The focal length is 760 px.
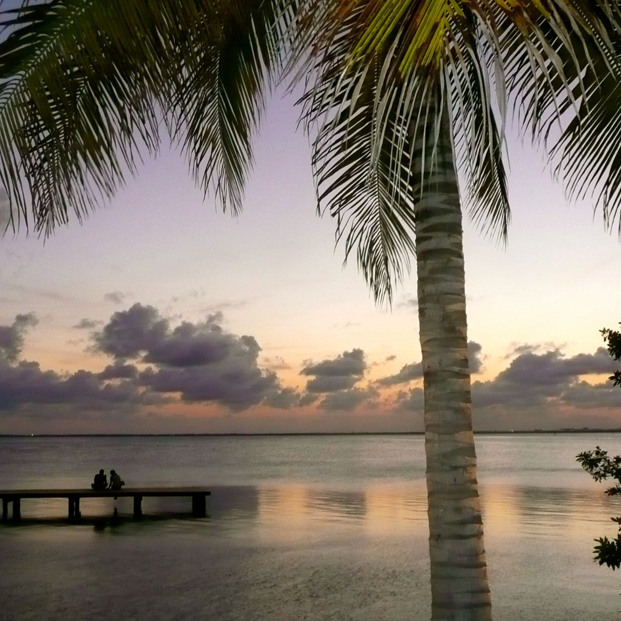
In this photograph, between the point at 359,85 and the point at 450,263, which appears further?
the point at 450,263

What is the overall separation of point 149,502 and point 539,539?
17270 millimetres

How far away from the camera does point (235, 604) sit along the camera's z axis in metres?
14.7

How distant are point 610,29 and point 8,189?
13.8 feet

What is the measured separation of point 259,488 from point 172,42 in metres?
42.0

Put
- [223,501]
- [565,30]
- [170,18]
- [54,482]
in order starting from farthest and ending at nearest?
[54,482]
[223,501]
[170,18]
[565,30]

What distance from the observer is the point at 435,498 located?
15.4ft

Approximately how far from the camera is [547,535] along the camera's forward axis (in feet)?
76.1

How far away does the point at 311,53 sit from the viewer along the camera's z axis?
141 inches

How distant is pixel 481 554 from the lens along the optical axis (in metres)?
4.69

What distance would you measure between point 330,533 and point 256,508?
9.01 m

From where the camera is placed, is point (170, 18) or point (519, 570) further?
point (519, 570)

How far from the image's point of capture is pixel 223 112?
6.62 m

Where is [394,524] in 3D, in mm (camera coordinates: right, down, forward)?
(2951, 7478, 26734)

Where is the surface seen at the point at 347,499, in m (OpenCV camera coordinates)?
(1.79, 9.12, 36.78)

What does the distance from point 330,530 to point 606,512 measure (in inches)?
463

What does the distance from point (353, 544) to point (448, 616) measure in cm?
1764

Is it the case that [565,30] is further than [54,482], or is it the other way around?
[54,482]

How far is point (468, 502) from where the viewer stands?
183 inches

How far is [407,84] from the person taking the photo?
361 cm

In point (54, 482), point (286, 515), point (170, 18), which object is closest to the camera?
point (170, 18)

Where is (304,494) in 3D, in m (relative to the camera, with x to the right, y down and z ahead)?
(-0.30, 9.68, 40.25)

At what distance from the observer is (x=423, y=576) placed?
17.6m
